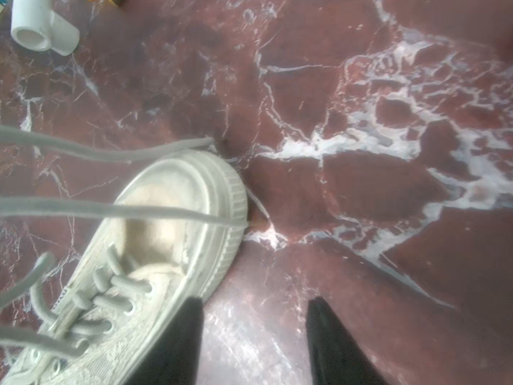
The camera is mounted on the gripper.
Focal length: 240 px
Operator: Looking down the gripper's axis, how far ahead of the tips is the white pipe fitting?
Robot: 9in
Operator: Which is closer, the marble or the shoe, to the gripper fingertips?
Robot: The shoe
Operator: What vertical correction in the tool frame aligns the tool tip with the white pipe fitting?
Robot: 4in up
Operator: By how much, and which way, is the white pipe fitting off to the side of the gripper?
Robot: 9in left
